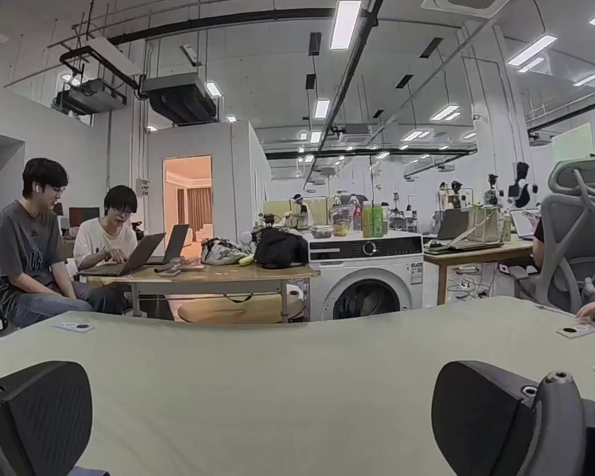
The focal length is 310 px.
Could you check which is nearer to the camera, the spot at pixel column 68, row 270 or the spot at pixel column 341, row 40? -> spot at pixel column 68, row 270
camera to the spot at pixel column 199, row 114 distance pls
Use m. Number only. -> 5.75
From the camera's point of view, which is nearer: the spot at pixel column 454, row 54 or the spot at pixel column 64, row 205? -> spot at pixel column 64, row 205
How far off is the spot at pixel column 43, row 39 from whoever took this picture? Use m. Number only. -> 4.06
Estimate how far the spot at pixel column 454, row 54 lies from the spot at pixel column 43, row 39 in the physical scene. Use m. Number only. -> 9.01
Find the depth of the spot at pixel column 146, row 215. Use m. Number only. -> 5.99
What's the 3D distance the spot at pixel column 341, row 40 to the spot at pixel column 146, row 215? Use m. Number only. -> 5.08
